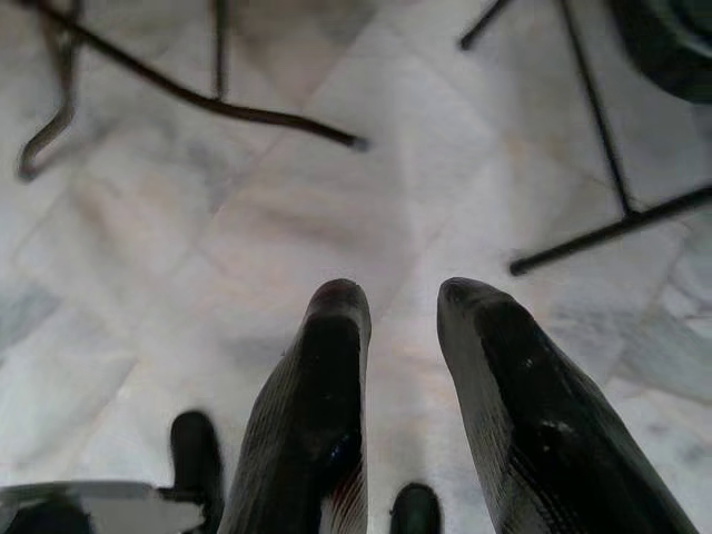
Prompt: Say which is nearer to the lens: point (x=619, y=297) or point (x=305, y=58).
Response: point (x=619, y=297)

Prompt: What's the distance to point (x=508, y=110) from the camera position in inches?
Response: 31.8 inches

Prompt: Does point (x=484, y=327) sit beyond the 4.9 inches mark from the camera? (yes/no)
Response: no

Prompt: In terms of depth, which comes first from the camera: point (x=417, y=306) or point (x=125, y=122)?
Response: point (x=417, y=306)

Prompt: How far is point (x=614, y=417) from me, looking through this camera in inches?
Response: 2.4 inches

Prompt: How distant is point (x=484, y=327) from point (x=619, y=297) in inches?
Response: 28.7 inches

Prompt: distance from point (x=417, y=306) to point (x=614, y=417) in inches?
Response: 25.4 inches

Prompt: How far is point (x=508, y=110) located from point (x=125, y=122) in inches?
Response: 28.5 inches

